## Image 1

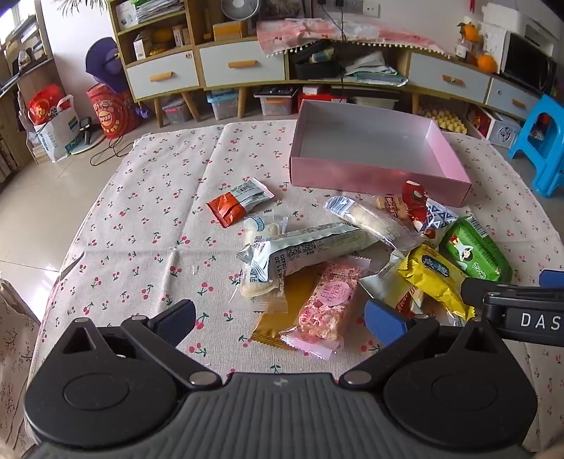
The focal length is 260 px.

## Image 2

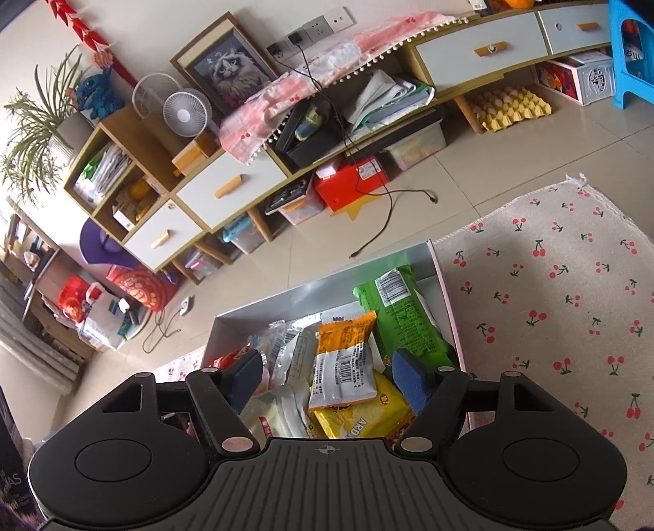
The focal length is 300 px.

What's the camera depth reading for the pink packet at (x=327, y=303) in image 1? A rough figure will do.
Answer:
203 millimetres
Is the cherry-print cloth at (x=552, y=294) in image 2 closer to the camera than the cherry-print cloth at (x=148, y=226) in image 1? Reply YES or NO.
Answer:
YES
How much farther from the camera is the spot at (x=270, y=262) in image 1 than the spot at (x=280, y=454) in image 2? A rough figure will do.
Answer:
156 millimetres
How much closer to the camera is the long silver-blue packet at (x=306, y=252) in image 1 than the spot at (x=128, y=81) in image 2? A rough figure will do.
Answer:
598 millimetres
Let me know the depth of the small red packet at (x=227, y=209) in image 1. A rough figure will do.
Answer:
311 millimetres
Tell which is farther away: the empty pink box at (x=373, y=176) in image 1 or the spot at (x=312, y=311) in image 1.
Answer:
The empty pink box at (x=373, y=176) in image 1
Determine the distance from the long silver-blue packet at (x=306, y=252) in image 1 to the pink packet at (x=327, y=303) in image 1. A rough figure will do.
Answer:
47 millimetres
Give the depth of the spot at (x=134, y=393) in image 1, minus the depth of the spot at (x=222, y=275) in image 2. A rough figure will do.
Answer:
-1195 millimetres
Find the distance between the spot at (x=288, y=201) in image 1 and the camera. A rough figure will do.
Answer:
323 millimetres
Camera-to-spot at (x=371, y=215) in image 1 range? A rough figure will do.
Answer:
262 millimetres
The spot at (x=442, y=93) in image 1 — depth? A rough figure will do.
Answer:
924 millimetres
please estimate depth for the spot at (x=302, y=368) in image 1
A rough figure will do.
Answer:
201 millimetres
